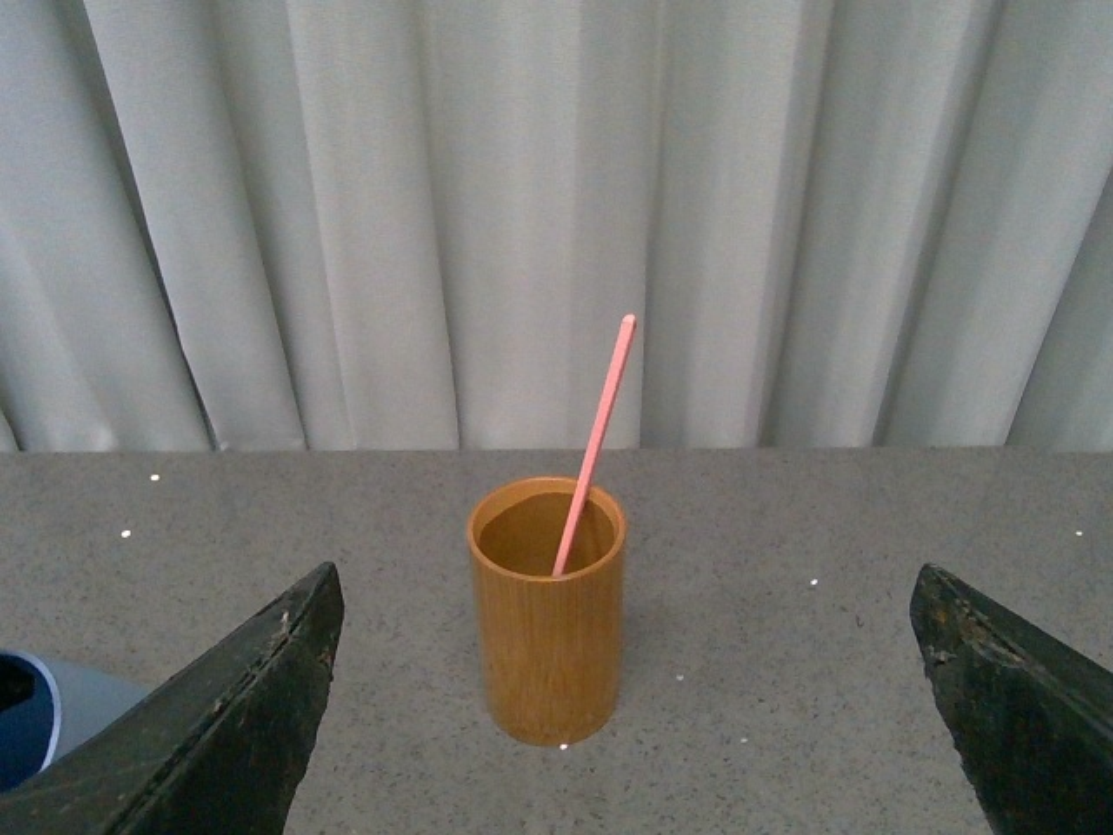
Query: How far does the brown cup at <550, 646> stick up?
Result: ~5.0 inches
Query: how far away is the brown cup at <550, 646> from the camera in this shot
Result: ~13.4 inches
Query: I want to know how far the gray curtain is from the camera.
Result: ~20.8 inches
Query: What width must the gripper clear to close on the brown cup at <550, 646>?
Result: ~2.9 inches
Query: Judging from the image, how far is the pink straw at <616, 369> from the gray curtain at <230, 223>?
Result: ~13.8 inches
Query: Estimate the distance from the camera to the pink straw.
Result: ~14.2 inches
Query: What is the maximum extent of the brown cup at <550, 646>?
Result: ~5.7 inches
